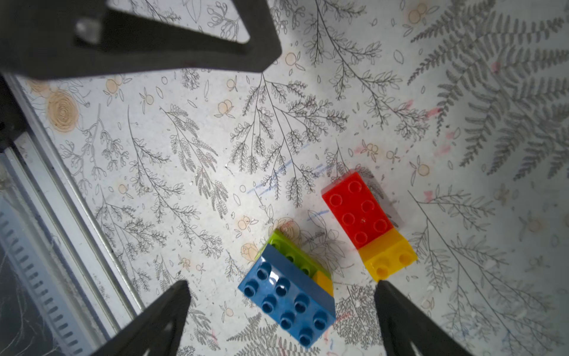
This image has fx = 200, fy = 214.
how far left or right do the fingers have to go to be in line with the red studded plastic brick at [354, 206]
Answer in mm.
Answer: Right 54 millimetres.
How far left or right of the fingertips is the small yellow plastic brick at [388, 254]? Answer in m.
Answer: Right 0.070 metres.
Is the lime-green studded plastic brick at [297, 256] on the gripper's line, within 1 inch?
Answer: No.
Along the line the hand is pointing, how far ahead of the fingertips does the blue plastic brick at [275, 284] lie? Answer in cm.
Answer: Roughly 2.8 centimetres.
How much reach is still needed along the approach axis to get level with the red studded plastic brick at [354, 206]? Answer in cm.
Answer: Roughly 6.3 centimetres.
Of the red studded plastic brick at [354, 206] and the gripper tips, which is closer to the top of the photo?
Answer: The red studded plastic brick at [354, 206].
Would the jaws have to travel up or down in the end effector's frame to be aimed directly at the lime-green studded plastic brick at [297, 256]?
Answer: Down.
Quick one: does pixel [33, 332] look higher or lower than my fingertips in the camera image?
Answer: Lower.
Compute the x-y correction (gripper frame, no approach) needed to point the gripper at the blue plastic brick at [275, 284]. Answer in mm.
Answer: Left 5 millimetres, down 33 millimetres.
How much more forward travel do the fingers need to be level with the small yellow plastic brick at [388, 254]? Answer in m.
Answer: Roughly 0.035 metres.
